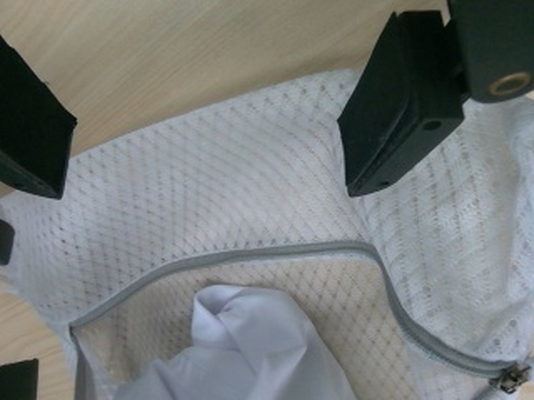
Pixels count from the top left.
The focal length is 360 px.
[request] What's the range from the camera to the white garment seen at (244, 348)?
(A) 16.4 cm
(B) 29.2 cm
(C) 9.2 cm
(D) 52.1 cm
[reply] A
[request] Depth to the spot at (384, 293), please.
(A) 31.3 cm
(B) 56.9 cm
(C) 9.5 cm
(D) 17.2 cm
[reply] D
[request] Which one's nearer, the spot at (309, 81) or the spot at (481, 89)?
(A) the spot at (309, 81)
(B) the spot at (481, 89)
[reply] B
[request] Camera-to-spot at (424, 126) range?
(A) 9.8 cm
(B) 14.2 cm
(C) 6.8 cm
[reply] C
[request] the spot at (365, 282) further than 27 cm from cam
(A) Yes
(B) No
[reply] B
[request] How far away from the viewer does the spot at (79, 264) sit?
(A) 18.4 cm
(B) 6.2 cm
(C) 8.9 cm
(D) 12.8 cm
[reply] A
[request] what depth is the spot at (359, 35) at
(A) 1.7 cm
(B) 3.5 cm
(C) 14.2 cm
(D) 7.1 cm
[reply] C
